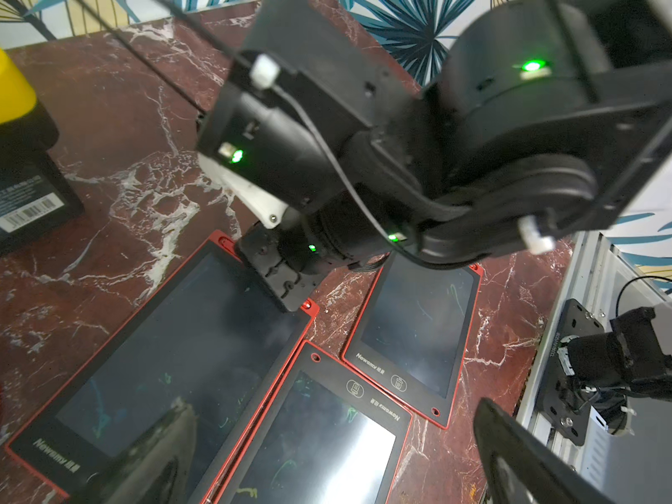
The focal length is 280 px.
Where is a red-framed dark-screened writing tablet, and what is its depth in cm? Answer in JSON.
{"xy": [207, 343], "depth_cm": 27.2}
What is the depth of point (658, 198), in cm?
49.2
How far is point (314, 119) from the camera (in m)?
0.104
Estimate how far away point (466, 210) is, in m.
0.105
